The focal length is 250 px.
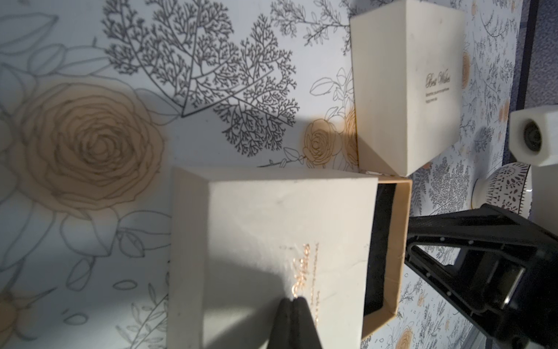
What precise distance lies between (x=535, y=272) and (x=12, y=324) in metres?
0.23

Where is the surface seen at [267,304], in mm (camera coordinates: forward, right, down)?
(92, -4, 44)

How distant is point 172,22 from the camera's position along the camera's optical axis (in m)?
0.09

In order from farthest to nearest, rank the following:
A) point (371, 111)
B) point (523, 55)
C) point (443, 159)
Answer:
point (523, 55), point (443, 159), point (371, 111)

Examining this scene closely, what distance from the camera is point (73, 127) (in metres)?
0.08

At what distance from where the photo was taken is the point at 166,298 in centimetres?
10.5

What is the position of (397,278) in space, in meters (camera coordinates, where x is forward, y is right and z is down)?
(0.168, 0.081, 0.067)

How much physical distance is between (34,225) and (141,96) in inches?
1.93

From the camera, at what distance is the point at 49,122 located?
0.252 ft

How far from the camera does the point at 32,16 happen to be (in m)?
0.07

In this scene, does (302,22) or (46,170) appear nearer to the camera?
(46,170)

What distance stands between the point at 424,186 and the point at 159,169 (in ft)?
0.83

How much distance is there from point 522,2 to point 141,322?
679 millimetres

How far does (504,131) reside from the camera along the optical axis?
18.28 inches

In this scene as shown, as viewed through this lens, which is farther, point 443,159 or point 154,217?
point 443,159

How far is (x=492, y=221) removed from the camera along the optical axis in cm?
17.1

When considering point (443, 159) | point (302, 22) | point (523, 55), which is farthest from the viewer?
point (523, 55)

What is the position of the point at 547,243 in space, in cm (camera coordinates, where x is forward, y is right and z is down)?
(13.2, 15.0, 3.6)

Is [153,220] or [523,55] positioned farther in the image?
[523,55]

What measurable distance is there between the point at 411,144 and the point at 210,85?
0.382 feet

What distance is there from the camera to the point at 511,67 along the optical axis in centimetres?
43.0

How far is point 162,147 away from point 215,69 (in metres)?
0.04

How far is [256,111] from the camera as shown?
0.12m
